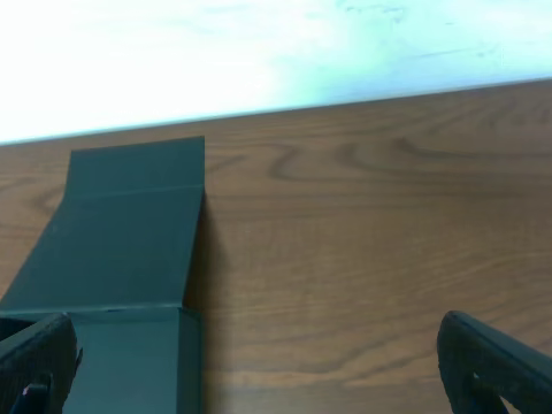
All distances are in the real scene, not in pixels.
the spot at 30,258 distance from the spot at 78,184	12.8 cm
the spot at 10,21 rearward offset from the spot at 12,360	31.9 cm
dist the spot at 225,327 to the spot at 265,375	6.7 cm
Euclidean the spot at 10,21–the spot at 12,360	46.4 cm
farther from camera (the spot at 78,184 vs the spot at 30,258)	The spot at 78,184
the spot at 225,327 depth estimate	42.1 cm
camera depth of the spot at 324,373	39.7 cm
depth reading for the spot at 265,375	40.0 cm
